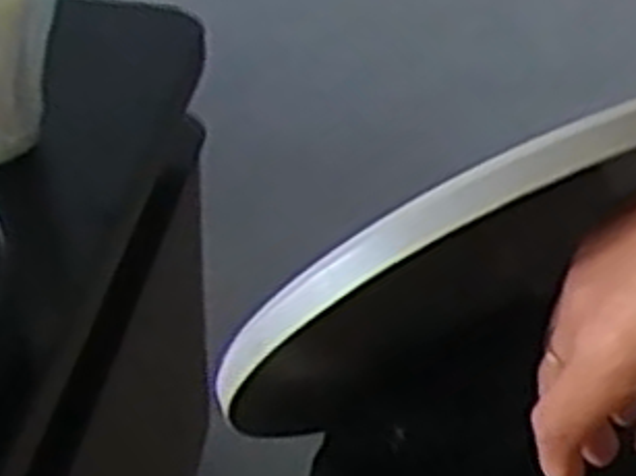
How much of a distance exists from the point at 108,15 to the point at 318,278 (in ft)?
1.425

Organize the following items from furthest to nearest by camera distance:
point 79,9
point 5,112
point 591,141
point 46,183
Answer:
point 79,9 > point 46,183 > point 5,112 > point 591,141

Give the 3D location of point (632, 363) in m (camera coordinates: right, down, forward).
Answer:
(0.089, 0.035, 0.337)

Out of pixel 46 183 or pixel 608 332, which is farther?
pixel 46 183

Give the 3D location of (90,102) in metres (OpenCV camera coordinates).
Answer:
(-0.132, -0.079, 0.695)

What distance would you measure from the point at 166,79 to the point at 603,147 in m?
0.450

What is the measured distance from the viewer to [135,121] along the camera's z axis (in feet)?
2.379

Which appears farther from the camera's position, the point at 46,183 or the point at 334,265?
the point at 46,183

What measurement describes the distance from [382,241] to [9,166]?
1.085 feet

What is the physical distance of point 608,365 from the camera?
0.343 meters

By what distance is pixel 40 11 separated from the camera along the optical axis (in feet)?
1.846

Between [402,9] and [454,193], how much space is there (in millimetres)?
1346

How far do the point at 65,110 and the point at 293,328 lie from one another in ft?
1.124

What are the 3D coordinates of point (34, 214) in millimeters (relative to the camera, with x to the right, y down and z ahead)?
(-149, -13, 633)

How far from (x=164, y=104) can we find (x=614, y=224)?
1.417 ft

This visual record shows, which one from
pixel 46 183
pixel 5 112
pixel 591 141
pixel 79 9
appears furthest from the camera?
pixel 79 9

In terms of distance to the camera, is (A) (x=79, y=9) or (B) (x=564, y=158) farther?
(A) (x=79, y=9)

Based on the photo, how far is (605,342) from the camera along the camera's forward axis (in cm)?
34.2

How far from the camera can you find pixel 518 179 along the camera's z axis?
0.342 meters

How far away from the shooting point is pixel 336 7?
5.254ft

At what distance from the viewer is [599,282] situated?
0.353 metres

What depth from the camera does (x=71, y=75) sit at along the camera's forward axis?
26.91 inches

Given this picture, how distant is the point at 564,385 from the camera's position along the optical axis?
35.9 cm
